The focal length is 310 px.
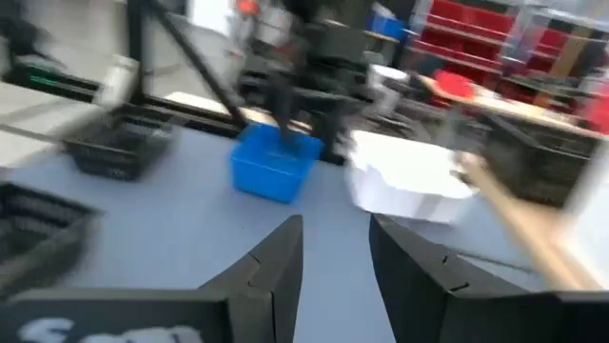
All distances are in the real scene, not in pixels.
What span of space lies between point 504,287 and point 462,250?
460 millimetres

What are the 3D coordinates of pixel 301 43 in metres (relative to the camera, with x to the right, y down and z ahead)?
(-0.006, -0.145, 0.344)

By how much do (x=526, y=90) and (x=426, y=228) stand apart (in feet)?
11.431

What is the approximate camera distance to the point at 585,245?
199 millimetres

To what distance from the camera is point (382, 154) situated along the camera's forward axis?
20.98 inches

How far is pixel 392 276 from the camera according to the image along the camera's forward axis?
0.084m

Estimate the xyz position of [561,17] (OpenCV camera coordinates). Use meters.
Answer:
(2.434, -1.480, 2.918)

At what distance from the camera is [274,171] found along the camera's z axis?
420 mm

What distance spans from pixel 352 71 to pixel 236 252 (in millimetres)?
248

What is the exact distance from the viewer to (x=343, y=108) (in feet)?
1.197

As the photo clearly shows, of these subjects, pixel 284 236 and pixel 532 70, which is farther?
pixel 532 70

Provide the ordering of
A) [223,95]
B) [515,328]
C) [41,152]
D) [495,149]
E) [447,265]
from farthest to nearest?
[223,95] > [41,152] > [495,149] > [447,265] > [515,328]

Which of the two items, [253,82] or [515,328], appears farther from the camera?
[253,82]

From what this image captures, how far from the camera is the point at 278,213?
0.444 m

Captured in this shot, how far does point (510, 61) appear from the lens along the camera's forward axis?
316.5cm

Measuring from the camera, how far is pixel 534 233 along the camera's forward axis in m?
0.240

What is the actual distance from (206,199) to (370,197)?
0.240 m

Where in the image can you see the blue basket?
(277, 162)
